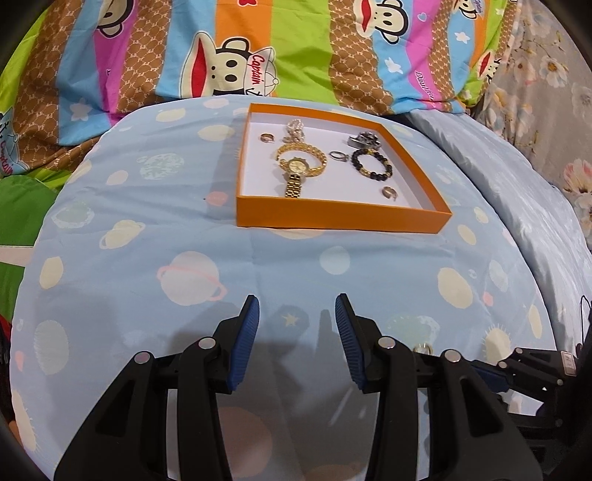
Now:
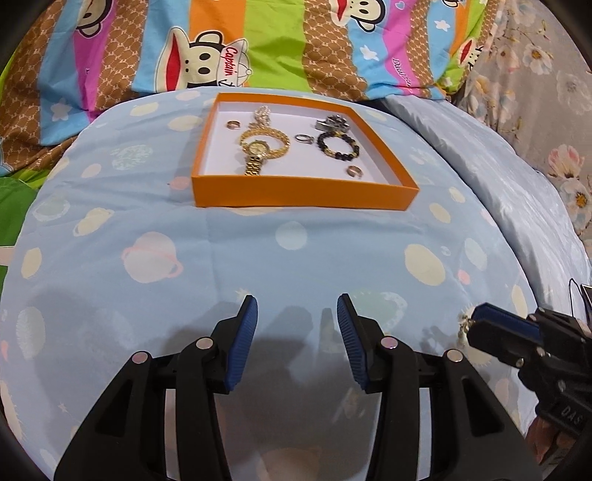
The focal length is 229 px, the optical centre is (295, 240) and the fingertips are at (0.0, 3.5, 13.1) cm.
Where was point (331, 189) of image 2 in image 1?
[371, 213]
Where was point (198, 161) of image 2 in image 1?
[239, 178]
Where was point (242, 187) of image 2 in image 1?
[286, 209]
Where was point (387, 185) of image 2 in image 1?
[422, 210]
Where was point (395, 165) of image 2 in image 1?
[427, 186]
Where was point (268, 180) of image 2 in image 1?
[312, 203]
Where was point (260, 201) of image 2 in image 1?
[302, 223]
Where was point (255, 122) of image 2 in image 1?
[289, 136]
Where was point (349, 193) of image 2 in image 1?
[388, 217]
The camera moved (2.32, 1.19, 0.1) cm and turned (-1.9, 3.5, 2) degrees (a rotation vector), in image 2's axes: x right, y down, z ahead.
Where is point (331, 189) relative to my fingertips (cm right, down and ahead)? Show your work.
Same point in image 1: (371, 213)
Lens distortion: too large to triangulate
Depth by eye ≈ 18.0 cm
Right of the camera = (x − centre x) × depth ÷ focal length = (331 − 295) × 18.0 ÷ 229 = 2.8 cm
Down from the camera = (y − centre y) × depth ÷ focal length = (189 − 240) × 18.0 ÷ 229 = -4.0 cm
Offset = (right, down, depth) − fingertips = (2.8, -4.0, 18.0) − (0.0, 3.5, 13.1) = (2.8, -7.5, 4.9) cm
If I closed now, would that point be between the fingertips? no
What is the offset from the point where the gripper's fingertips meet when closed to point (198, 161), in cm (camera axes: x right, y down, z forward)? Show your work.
Same point in image 1: (239, 178)
Lens distortion: too large to triangulate
Depth by eye ≈ 16.7 cm
Right of the camera ≈ -7.9 cm
Down from the camera ≈ -6.5 cm
Offset = (right, down, depth) − fingertips = (-7.9, -6.5, 16.7) − (0.0, 3.5, 13.1) = (-7.9, -10.0, 3.6) cm
If I closed now, would that point be between the fingertips? no
